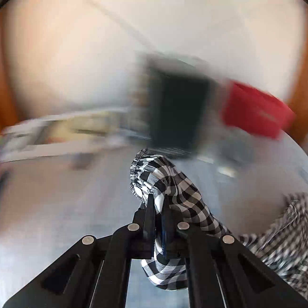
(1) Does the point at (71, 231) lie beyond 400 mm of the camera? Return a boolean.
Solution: false
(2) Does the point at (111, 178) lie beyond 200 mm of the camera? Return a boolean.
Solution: true
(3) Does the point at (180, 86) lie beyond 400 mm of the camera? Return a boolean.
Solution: false
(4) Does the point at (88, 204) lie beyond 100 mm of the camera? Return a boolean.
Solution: true
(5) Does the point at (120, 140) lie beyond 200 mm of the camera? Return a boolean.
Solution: true
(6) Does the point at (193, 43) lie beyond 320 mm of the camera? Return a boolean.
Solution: true
